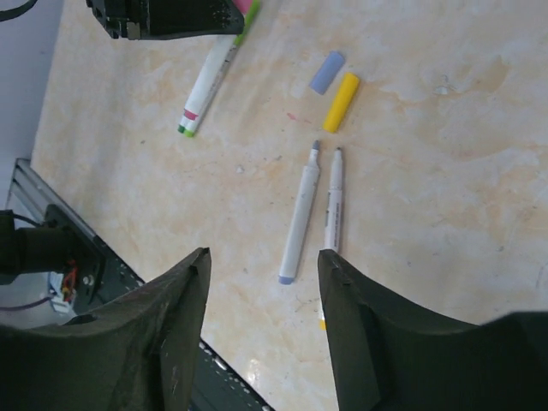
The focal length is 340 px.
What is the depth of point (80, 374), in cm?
5.1
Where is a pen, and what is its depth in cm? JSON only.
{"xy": [311, 173], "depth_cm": 25.0}
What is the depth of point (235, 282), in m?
0.300
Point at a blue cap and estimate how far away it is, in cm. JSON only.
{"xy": [324, 77], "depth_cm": 24.8}
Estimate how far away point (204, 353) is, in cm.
31.8
